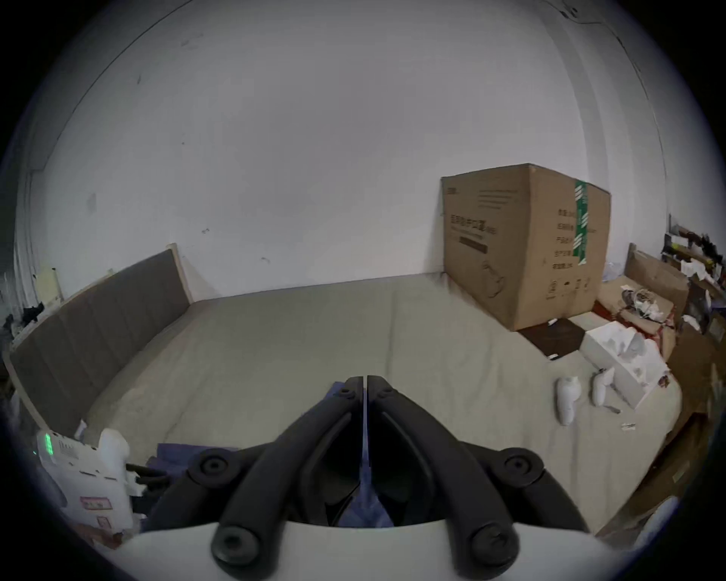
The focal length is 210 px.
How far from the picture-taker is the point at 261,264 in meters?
1.026

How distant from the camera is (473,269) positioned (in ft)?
2.550

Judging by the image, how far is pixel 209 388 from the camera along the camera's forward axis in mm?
438

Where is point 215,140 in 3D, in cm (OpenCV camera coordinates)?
(-75.0, -76.9, 74.5)

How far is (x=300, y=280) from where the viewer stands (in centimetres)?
107.7

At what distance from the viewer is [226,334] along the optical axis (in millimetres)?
686

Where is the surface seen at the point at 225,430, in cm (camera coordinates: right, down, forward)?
(-28.9, 29.2, 32.8)

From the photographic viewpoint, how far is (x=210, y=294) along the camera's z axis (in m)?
1.061

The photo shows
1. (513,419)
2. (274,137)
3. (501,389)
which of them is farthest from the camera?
(274,137)

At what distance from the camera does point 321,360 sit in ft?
1.768

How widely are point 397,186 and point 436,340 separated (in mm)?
731

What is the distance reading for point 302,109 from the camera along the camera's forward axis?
2.452 feet

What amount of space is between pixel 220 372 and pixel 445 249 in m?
1.081

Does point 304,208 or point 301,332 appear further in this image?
point 304,208

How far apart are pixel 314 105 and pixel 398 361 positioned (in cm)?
111.4

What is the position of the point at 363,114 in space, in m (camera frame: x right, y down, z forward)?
(0.003, -0.822, 0.780)

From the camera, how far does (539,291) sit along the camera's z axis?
0.505m

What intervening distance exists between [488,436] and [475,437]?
2.6cm

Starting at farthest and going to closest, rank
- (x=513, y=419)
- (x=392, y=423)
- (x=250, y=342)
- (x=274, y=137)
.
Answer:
(x=274, y=137) → (x=250, y=342) → (x=513, y=419) → (x=392, y=423)

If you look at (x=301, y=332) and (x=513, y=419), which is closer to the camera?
(x=513, y=419)

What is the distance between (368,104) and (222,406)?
4.107 ft

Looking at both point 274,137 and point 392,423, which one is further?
point 274,137

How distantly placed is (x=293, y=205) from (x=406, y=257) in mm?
614
